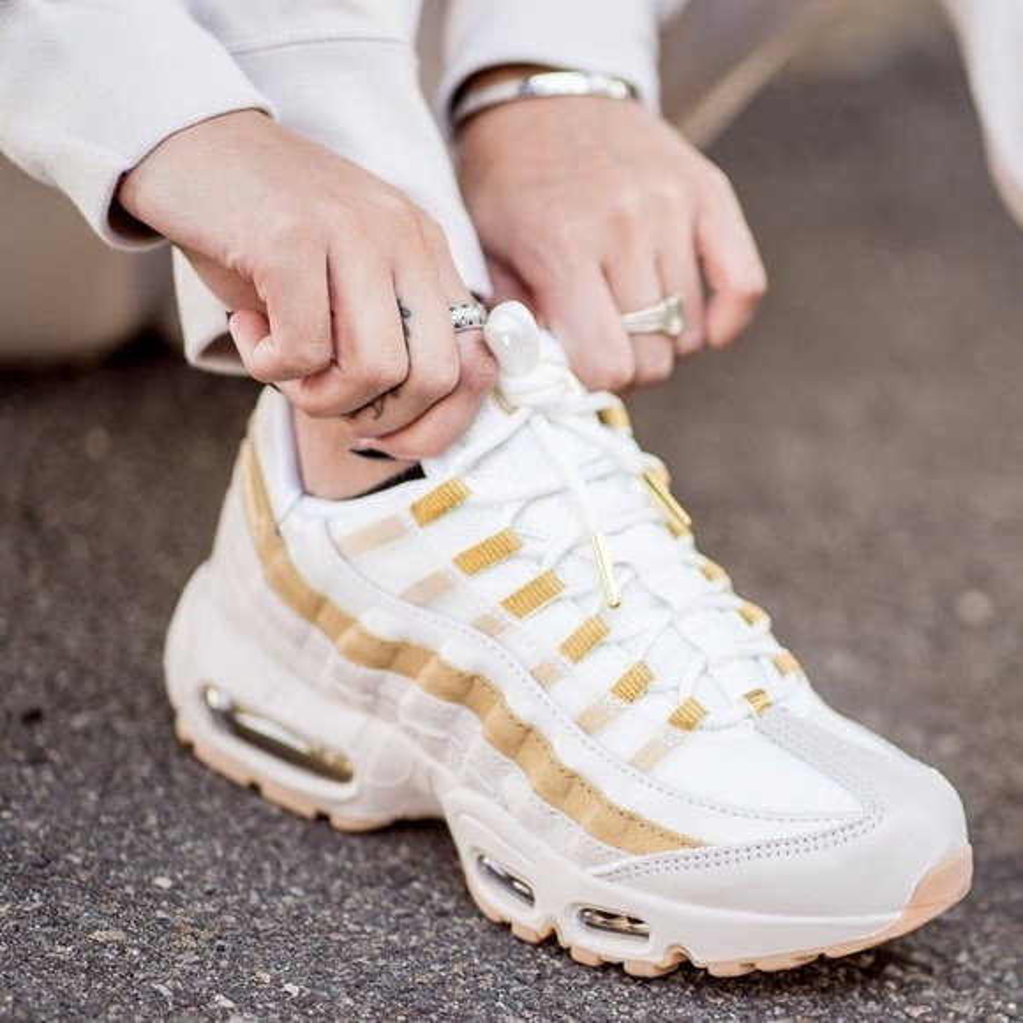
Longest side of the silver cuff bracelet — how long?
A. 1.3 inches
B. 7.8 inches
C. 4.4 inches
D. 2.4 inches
D
